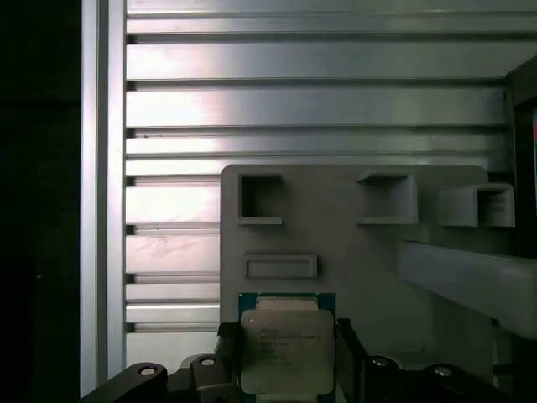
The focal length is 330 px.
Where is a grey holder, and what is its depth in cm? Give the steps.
Location: (485, 205)
Endpoints: (475, 185), (476, 226)
Size in the image = √((476 - 475)² + (226 - 185)²) = 41 px
Physical size ≈ 2.9 cm
Distance = focal length · physical size / size in the image = 330 · 2.9 / 41 = 23.3 cm
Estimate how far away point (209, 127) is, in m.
0.28
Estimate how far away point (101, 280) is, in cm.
27.1
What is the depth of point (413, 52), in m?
0.28
